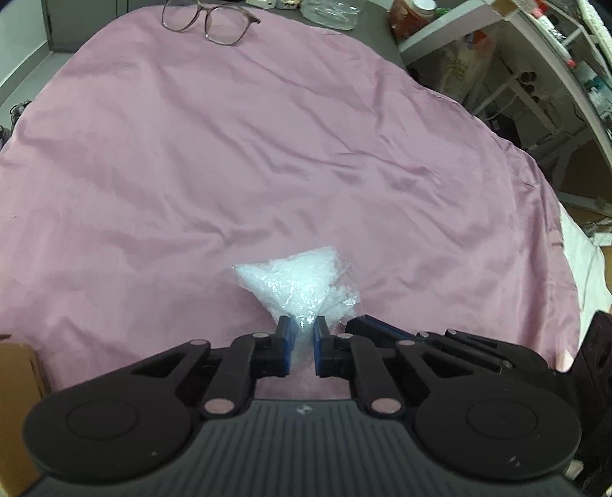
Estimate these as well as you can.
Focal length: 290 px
**Please report the distance between the lens and the pink cloth located at [267, 152].
[a] 0.377 m
[b] 0.232 m**
b

**ok so the spot at [178, 88] and the spot at [373, 365], which one is further away from the camera in this shot
[a] the spot at [373, 365]
[b] the spot at [178, 88]**
b

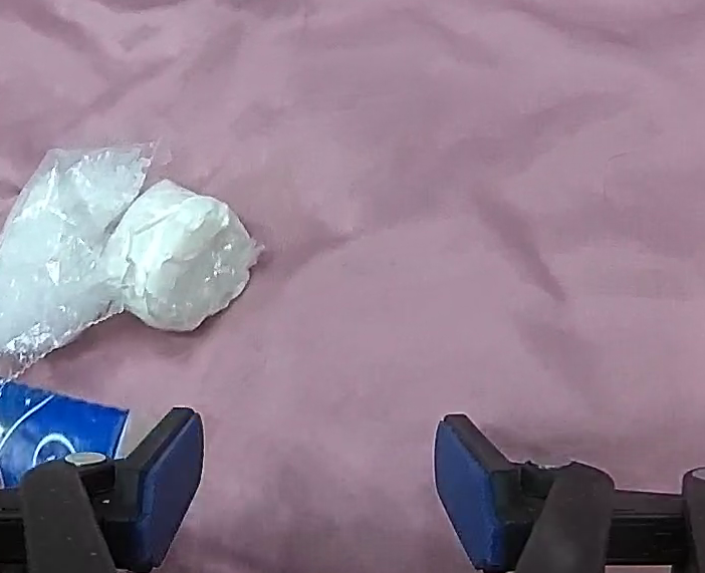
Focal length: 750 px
**Please report the distance between the lens and the spot at [293, 527].
[a] 0.191 m
[b] 0.099 m**
a

**ok so the spot at [633, 515] and the bagged plush located at [113, 268], which one is further away from the camera in this shot
[a] the bagged plush located at [113, 268]
[b] the spot at [633, 515]**
a

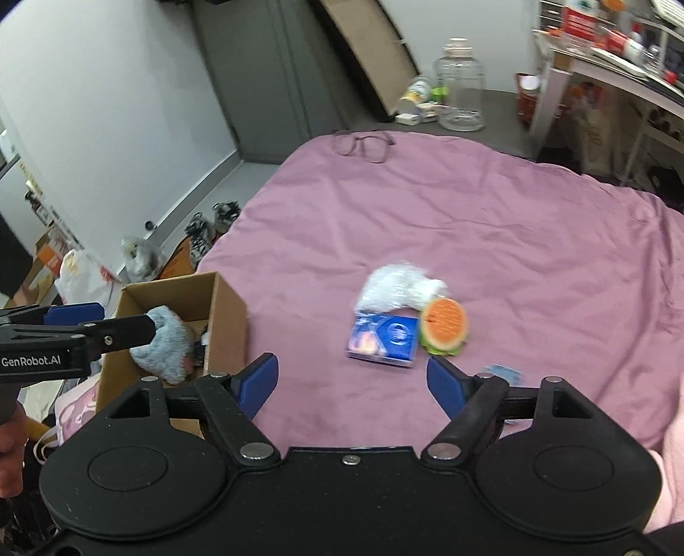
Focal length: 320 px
**Please report the distance between the lens and the open brown cardboard box located at [227, 308].
[a] 0.340 m
[b] 0.205 m
[c] 0.123 m**
a

**ok so the spot at [259, 161] and the round orange-and-green plush burger located at [443, 327], which one is further away from the camera in this shot
[a] the round orange-and-green plush burger located at [443, 327]
[b] the spot at [259, 161]**
b

